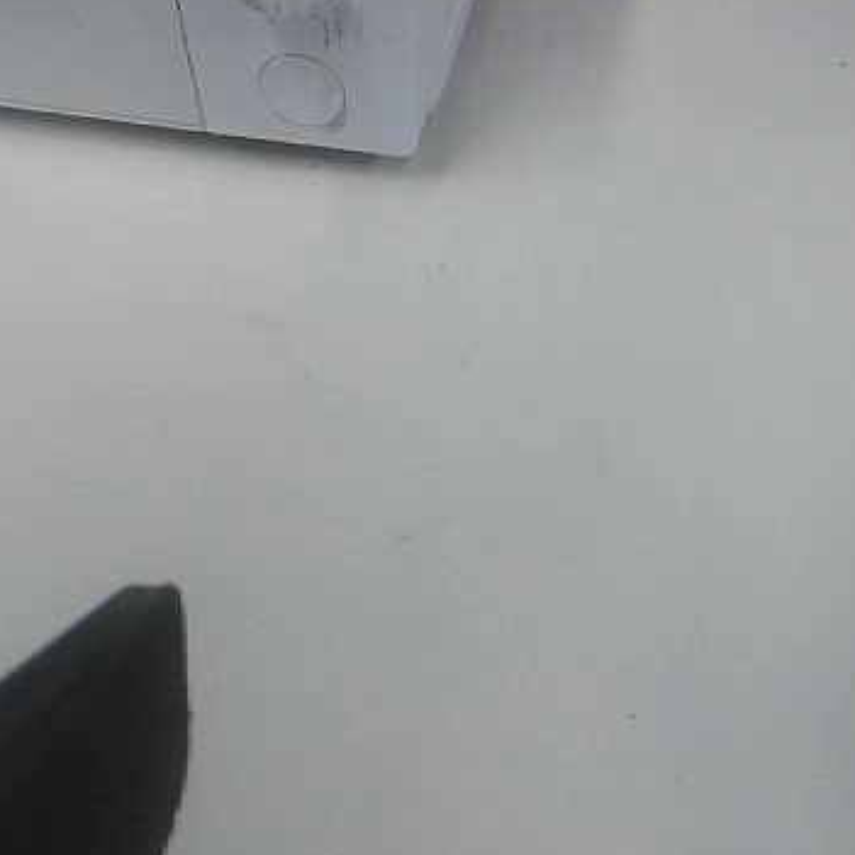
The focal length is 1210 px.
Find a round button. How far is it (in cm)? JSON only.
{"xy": [303, 88], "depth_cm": 50.1}
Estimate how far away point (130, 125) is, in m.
0.55
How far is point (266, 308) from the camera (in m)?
0.48
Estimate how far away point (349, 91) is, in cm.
49.8
